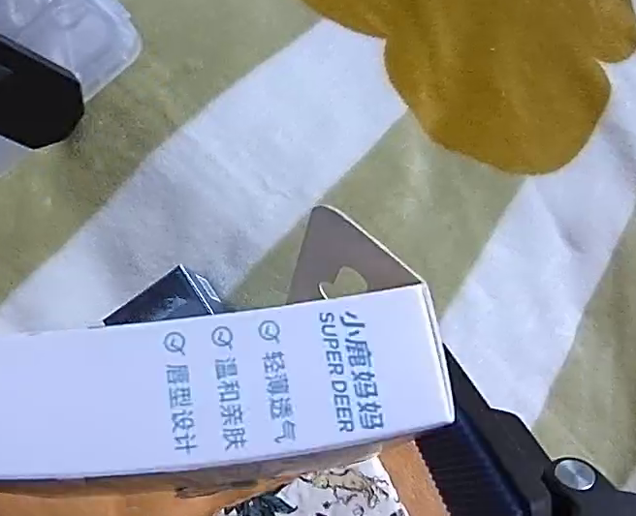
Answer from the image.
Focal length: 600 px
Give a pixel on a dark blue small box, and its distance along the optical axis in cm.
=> (x=170, y=296), 20.7 cm
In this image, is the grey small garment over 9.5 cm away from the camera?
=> I don't see a grey small garment.
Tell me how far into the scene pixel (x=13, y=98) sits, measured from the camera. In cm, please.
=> 10.8 cm
